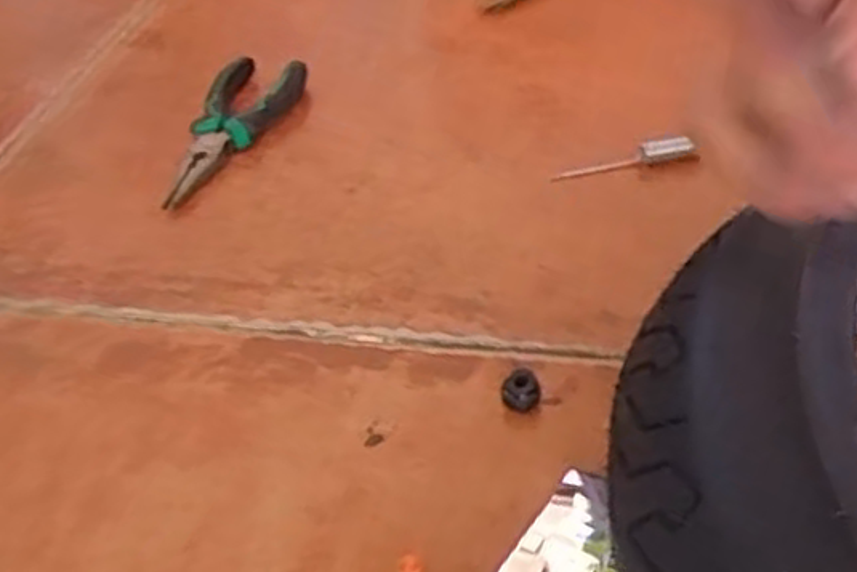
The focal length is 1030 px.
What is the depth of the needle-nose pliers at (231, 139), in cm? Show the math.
Edge pixels: (161, 206), (307, 73)
True span parallel to the image plane ≈ 12.5 cm
Apparent span = sqrt((307 - 161)^2 + (206 - 73)^2) = 197 px
Depth = focal length * true span / apparent span = 1030 * 12.5 / 197 = 65.4 cm
